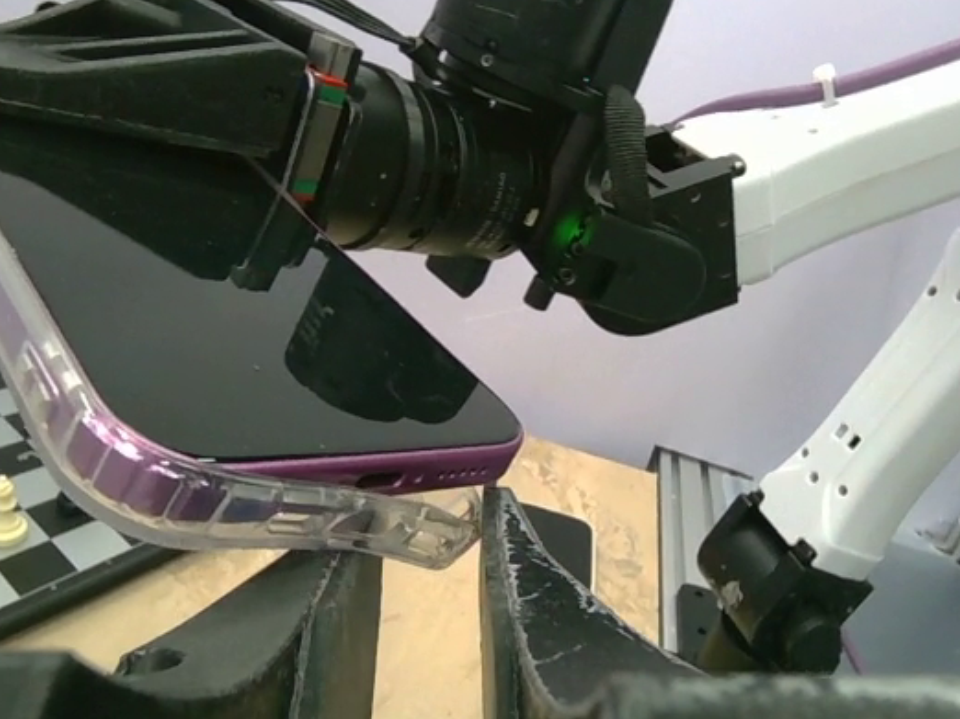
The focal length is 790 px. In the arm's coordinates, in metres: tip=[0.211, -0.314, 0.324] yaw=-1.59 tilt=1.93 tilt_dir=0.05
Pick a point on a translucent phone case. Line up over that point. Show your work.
Translucent phone case: pixel (173, 499)
Where the gripper would land: (427, 506)
Error right in the image: about -0.032 m
Error up in the image: about -0.046 m
Image right, in the arm's axes = (cos(yaw), sin(yaw)) = (cos(-1.59), sin(-1.59)) = (-0.019, -1.000)
Image up, in the arm's axes = (-sin(yaw), cos(yaw)) = (1.000, -0.019)
Move = error right * image right + error up * image up = -0.032 * (-0.019, -1.000) + (-0.046) * (1.000, -0.019) = (-0.045, 0.033) m
New position = tip + move = (0.211, -0.314) + (-0.045, 0.033) = (0.166, -0.281) m
Length of the move = sqrt((-0.045)^2 + 0.033^2) = 0.056 m
Already lined up (within 0.02 m)? 0.056 >= 0.02, so no
